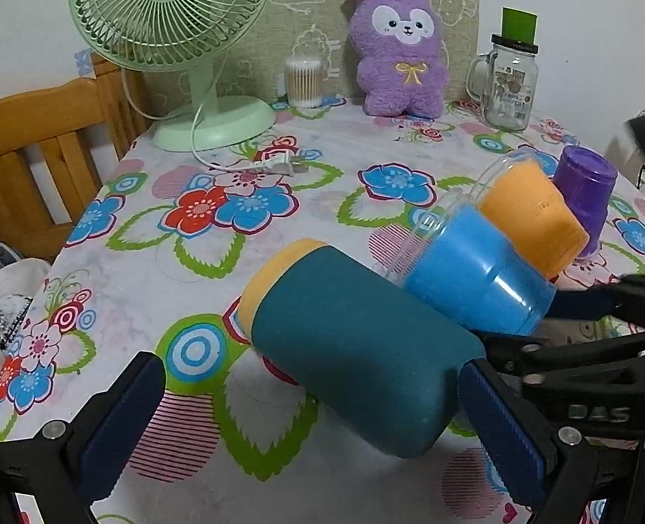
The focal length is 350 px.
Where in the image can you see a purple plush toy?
(400,48)

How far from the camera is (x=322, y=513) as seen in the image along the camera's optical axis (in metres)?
0.128

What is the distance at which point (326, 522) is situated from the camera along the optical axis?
0.125 m

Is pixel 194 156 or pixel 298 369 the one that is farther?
pixel 194 156

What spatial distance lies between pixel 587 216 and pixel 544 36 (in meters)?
0.512

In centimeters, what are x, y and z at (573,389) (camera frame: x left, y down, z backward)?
(-8.4, 4.3, -9.0)

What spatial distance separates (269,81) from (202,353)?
466mm

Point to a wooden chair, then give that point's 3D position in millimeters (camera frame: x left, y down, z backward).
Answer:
(18, 174), at (598, -169, -487)

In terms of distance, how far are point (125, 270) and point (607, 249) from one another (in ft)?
1.387

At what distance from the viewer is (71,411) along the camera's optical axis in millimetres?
154

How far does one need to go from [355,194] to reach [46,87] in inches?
22.84

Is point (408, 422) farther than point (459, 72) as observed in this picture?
No

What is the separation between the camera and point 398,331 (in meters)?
0.142

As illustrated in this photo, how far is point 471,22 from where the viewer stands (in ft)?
1.503

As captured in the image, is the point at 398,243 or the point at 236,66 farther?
the point at 236,66

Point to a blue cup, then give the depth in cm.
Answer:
(478, 272), 16.1 cm

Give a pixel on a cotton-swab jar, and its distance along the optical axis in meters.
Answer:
(304, 81), 0.471 meters

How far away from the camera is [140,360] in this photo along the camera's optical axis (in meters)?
0.097

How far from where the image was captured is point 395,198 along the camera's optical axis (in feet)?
1.007

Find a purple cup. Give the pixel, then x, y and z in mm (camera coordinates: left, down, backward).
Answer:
[583, 190], at (-202, -53, -213)

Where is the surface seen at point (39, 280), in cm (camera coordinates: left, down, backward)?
(43.3, 3.1, -41.3)

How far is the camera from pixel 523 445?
0.218ft

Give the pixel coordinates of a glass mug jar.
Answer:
[509, 82]
